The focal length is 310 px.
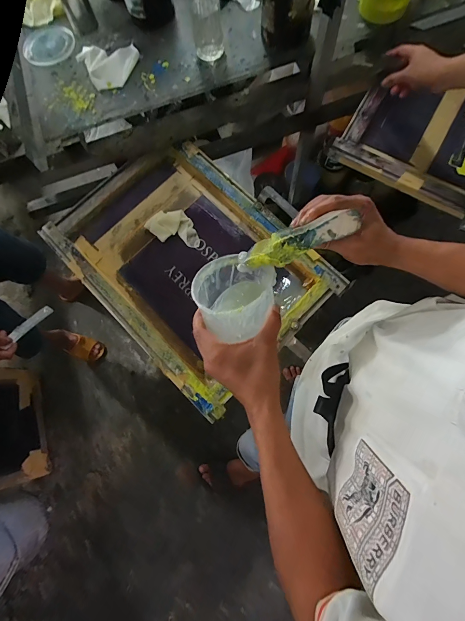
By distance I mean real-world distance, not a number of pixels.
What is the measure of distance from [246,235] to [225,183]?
0.125 metres

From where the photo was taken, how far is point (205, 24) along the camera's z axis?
60.7 cm

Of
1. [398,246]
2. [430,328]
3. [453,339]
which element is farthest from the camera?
[398,246]

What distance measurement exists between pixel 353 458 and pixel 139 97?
2.516ft

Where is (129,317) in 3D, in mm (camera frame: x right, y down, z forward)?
(-215, 15, 647)

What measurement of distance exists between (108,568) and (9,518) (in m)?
0.425

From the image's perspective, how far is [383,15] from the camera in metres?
0.631

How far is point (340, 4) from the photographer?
20.61 inches

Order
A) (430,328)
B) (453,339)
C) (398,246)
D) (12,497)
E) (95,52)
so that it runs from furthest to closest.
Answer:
(12,497) > (95,52) > (398,246) > (430,328) > (453,339)

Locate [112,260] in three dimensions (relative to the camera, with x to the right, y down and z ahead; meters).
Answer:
(-0.274, -0.114, 0.707)

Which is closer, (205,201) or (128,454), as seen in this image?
(205,201)

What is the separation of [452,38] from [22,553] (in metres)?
1.971

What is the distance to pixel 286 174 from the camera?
3.702 ft

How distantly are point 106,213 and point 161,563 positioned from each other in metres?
1.272

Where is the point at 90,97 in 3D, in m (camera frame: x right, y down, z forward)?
(-0.302, -0.454, 0.659)

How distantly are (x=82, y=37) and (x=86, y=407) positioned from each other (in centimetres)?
124.8

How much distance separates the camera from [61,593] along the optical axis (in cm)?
118.6

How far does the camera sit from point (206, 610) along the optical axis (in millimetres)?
1136

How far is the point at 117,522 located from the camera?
1.214 meters

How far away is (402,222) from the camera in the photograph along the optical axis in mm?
1227

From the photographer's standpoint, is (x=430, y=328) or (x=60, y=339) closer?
(x=430, y=328)

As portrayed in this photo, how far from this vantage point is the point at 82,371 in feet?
4.442
